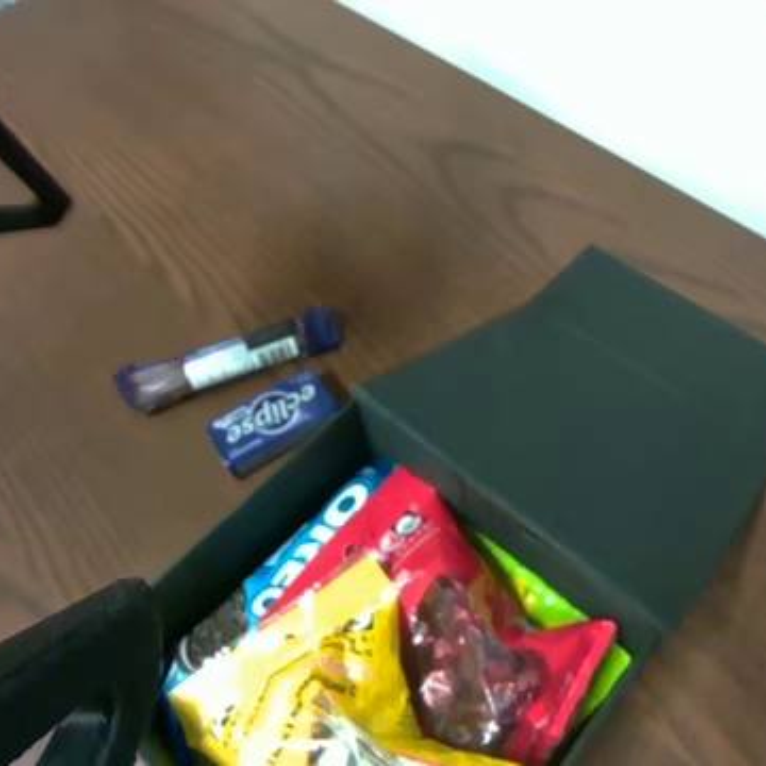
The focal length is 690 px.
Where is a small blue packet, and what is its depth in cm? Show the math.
Position in the image: (267, 424)
Endpoints: (220, 453), (328, 390)
Apparent size = √((328 − 220)² + (453 − 390)²) = 125 px
True size ≈ 7.6 cm
Depth = focal length × true size ÷ apparent size = 690 × 7.6 ÷ 125 = 42.0 cm
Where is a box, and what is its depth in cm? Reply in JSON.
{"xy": [592, 424], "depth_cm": 42.1}
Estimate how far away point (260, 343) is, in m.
0.462
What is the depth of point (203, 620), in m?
0.351
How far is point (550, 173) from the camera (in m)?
0.595
